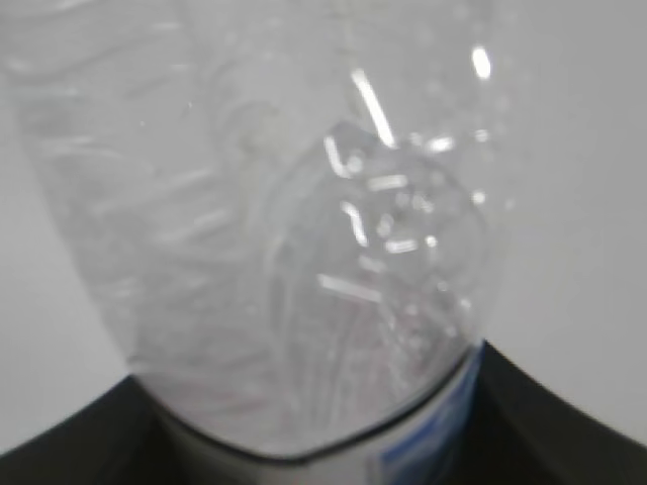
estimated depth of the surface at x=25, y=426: 31.4 centimeters
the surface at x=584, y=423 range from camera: 7.1 centimeters
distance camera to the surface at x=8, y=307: 30.6 centimeters
